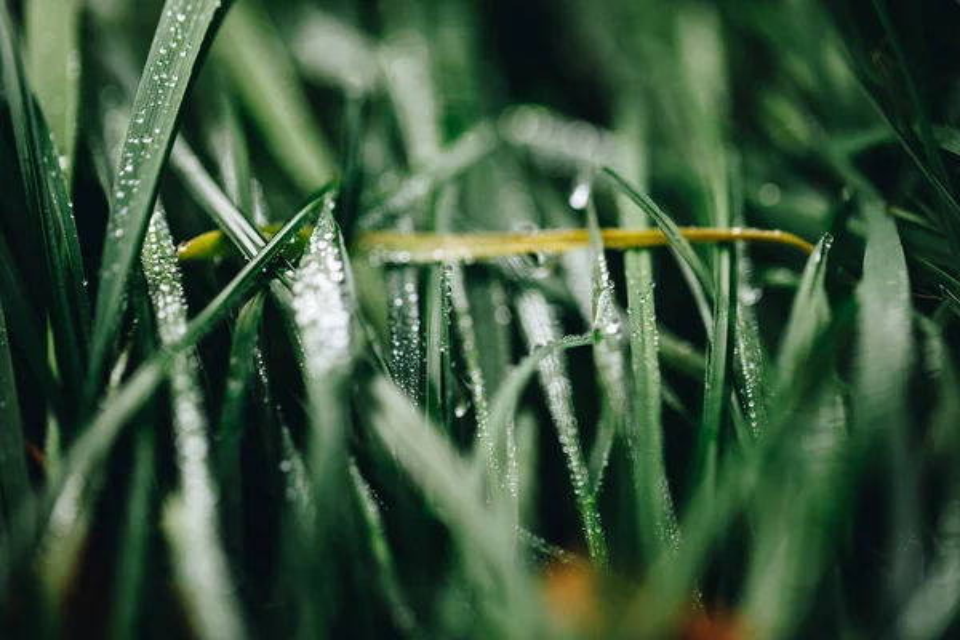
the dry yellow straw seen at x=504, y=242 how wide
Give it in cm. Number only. 0.3
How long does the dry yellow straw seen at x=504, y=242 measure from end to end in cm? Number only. 7.7
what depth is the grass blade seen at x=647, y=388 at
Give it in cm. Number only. 10.2
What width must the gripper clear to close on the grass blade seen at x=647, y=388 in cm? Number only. 0.3
